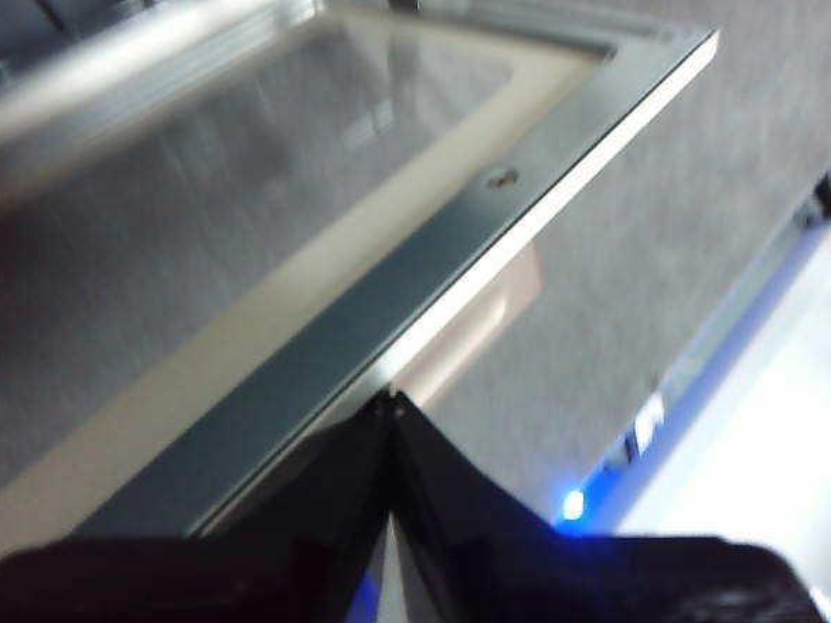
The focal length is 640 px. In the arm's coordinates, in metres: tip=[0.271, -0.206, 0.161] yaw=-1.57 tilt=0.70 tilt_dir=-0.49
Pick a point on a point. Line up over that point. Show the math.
Point: at (390, 402)
Spot straight below the gripper: (249, 442)
Error right in the image: about -0.002 m
Error up in the image: about 0.006 m
Image right, in the arm's axes = (cos(yaw), sin(yaw)) = (cos(-1.57), sin(-1.57)) = (0.001, -1.000)
Image up, in the arm's axes = (-sin(yaw), cos(yaw)) = (1.000, 0.001)
Move = error right * image right + error up * image up = -0.002 * (0.001, -1.000) + 0.006 * (1.000, 0.001) = (0.006, 0.002) m
New position = tip + move = (0.271, -0.206) + (0.006, 0.002) = (0.277, -0.204) m
Length of the move = sqrt(0.006^2 + 0.002^2) = 0.006 m
Lined up already (within 0.02 m)? 0.006 < 0.02, so yes
